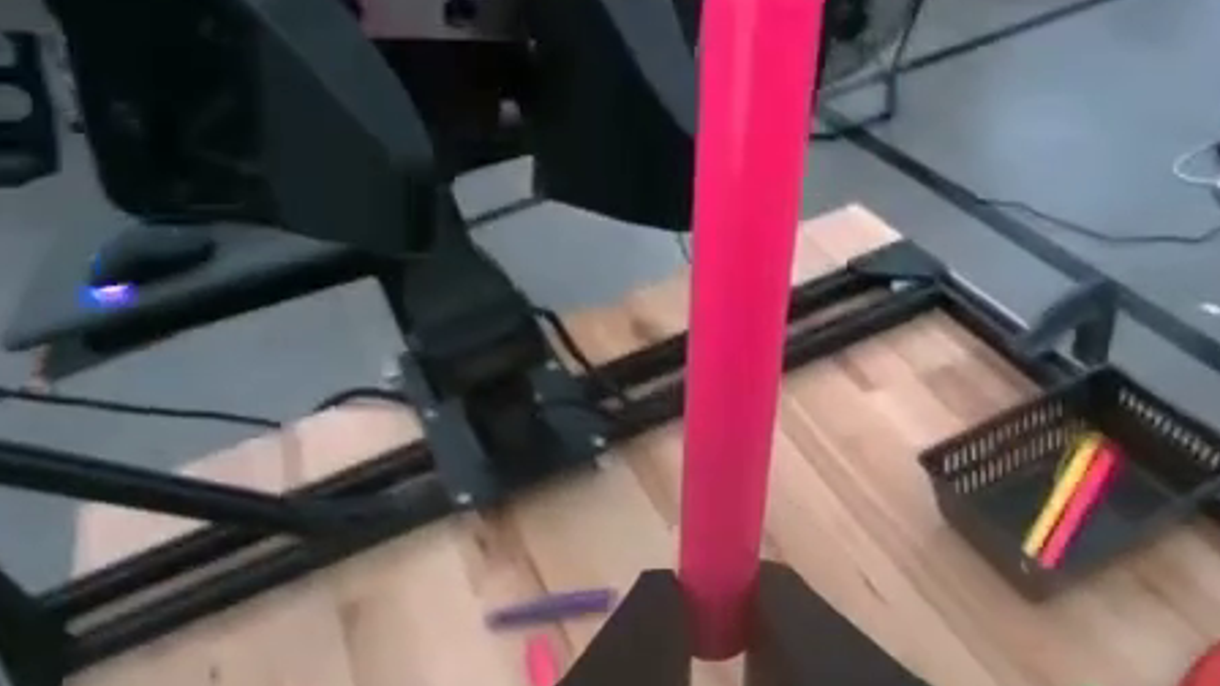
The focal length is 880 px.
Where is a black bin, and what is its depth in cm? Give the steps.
Position in the image: (995, 464)
Opposite edges: (964, 536), (1183, 415)
Size in pixels = √((1183 - 964)² + (536 - 415)²) = 250 px
Actual size ≈ 15.4 cm
Distance = focal length × actual size / size in pixels = 880 × 15.4 / 250 = 54.2 cm
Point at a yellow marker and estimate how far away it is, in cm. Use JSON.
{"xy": [1085, 447], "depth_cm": 58.1}
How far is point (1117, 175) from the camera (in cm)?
234.1
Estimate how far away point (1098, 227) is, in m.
2.19
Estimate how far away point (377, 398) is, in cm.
77.7
